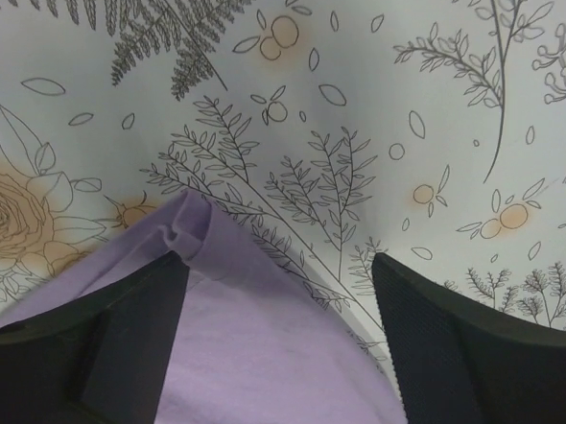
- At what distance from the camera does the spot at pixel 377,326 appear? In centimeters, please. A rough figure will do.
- Approx. 18 cm.
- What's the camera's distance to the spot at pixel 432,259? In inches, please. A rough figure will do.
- Approx. 6 in.
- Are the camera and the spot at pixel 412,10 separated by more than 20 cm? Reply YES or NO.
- NO.
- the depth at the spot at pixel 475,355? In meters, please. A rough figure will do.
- Approx. 0.07 m.
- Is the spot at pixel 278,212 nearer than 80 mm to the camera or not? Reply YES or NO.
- NO.
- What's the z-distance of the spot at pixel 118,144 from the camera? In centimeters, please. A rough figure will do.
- Approx. 13 cm.
